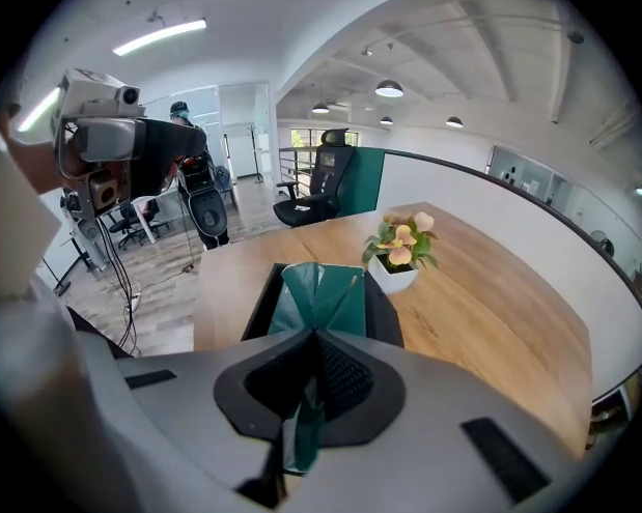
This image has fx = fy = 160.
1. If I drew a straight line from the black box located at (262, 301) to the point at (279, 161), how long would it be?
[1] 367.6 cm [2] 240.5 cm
1
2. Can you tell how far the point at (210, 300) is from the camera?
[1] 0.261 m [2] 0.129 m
1
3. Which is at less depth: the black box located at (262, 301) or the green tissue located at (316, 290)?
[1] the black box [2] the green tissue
2
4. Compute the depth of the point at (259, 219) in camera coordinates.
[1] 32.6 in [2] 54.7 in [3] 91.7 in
3
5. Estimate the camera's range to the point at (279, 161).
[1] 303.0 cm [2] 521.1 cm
1
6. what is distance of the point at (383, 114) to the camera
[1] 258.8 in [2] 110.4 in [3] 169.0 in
3
